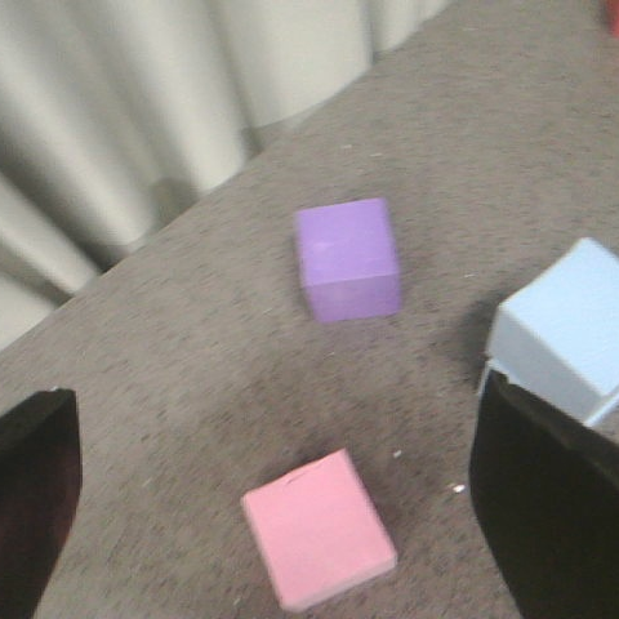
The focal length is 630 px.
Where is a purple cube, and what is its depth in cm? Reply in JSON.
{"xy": [351, 276], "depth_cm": 39.3}
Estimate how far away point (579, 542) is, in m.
0.078
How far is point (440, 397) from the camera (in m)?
0.407
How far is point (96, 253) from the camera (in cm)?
52.0
